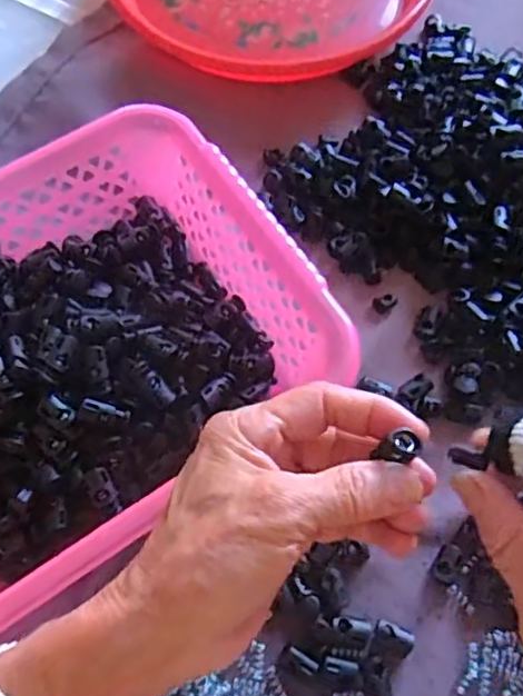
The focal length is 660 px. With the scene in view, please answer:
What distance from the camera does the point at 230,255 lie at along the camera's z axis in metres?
0.39

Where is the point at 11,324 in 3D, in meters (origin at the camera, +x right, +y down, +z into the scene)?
(-0.138, -0.013, 0.359)

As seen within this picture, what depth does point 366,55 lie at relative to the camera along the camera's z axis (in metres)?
0.49

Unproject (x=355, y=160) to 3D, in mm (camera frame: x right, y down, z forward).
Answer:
(64, -127, 441)

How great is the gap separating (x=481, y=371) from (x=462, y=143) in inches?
5.94

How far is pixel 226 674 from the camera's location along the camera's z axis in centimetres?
34.0

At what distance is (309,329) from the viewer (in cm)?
35.0

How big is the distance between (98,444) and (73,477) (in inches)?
0.84

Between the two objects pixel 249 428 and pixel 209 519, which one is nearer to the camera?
pixel 209 519

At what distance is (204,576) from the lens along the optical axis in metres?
0.21

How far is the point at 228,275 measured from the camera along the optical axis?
0.40m

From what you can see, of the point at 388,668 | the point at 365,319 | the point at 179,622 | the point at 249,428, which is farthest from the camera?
the point at 365,319

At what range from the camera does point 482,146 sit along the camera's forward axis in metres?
0.42

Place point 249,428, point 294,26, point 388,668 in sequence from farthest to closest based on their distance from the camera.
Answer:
point 294,26 > point 388,668 > point 249,428

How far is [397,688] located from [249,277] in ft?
0.76

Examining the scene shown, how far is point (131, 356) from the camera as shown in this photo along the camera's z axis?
1.209 ft

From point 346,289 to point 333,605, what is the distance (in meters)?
0.19

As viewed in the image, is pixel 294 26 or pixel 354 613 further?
pixel 294 26

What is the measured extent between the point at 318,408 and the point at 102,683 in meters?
0.12

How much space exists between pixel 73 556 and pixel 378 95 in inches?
14.61

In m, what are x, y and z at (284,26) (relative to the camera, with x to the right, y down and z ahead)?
(0.018, -0.248, 0.497)

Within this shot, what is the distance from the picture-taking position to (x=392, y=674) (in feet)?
1.13

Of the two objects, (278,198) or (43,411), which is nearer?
(43,411)
